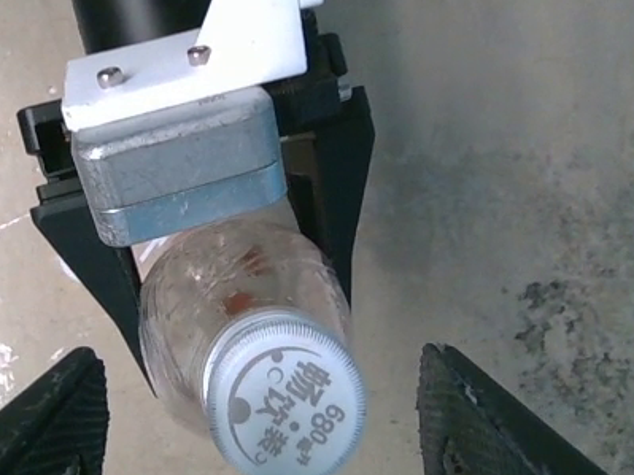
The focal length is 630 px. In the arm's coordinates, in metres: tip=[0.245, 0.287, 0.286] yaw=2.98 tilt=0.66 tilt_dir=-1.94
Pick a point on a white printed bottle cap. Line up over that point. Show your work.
White printed bottle cap: at (288, 402)
Going straight down, the gripper lands at: (243, 353)
Error right in the image ≈ 0.009 m
Error up in the image ≈ -0.009 m
Image right, in the arm's axes = (cos(yaw), sin(yaw)) = (cos(2.98), sin(2.98)) = (-0.987, 0.161)
Image up, in the arm's axes = (-sin(yaw), cos(yaw)) = (-0.161, -0.987)
Move = error right × image right + error up × image up = 0.009 × (-0.987, 0.161) + (-0.009) × (-0.161, -0.987) = (-0.007, 0.010) m
New position = tip + move = (0.245, 0.287) + (-0.007, 0.010) = (0.238, 0.297) m
Length of the move = √((-0.007)² + 0.010²) = 0.012 m
Lined up before moving (within 0.02 m)? 0.012 < 0.02, so yes
